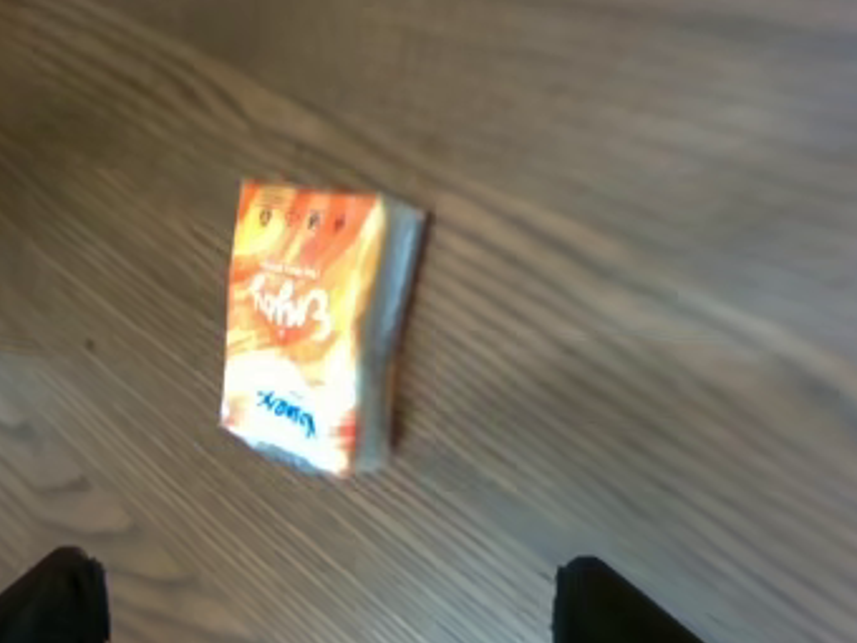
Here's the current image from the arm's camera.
How far sideways must you move the gripper to be aligned with the snack bag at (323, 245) in centimetres?
left 0.7
Does the TCP fall short of the snack bag after 20 cm along its heading? Answer yes or no.
No
